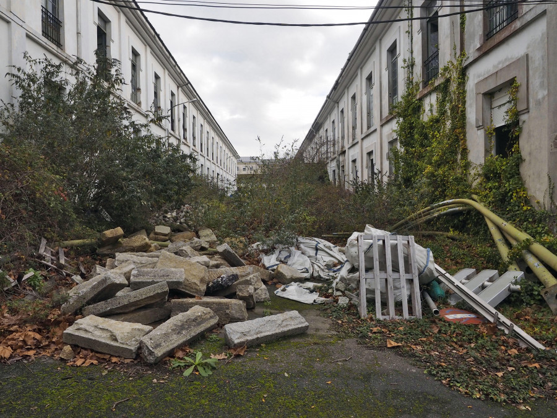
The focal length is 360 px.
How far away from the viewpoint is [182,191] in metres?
9.43

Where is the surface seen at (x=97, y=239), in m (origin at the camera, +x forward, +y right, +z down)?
(6.64, -3.37, 0.56)

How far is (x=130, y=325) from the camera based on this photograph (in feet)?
11.5

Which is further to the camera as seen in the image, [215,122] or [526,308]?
[215,122]

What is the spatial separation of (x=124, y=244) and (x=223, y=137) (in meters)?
33.8

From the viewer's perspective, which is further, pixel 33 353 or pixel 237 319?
pixel 237 319

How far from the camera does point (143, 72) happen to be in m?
16.0

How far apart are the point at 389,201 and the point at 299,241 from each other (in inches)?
106

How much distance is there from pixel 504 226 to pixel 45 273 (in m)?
7.19

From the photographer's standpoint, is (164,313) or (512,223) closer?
(164,313)

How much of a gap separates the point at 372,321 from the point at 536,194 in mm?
4319

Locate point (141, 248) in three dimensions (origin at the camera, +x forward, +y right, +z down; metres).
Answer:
(6.97, -2.68, 0.77)

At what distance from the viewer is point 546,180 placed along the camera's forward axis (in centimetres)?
608

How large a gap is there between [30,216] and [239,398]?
4629 millimetres

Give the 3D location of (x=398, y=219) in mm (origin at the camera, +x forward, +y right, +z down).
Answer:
(8828, 2977, 260)

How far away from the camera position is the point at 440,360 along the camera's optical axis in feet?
10.6

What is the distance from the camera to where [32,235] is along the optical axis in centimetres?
523

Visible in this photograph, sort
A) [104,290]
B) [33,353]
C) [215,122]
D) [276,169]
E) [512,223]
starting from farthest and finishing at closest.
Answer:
[215,122], [276,169], [512,223], [104,290], [33,353]

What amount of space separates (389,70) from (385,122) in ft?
6.48

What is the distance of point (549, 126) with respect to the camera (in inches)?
233

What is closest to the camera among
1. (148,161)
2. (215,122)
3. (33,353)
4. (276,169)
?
(33,353)

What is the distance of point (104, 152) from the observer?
7.18 metres

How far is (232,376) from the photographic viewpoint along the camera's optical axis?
294 cm
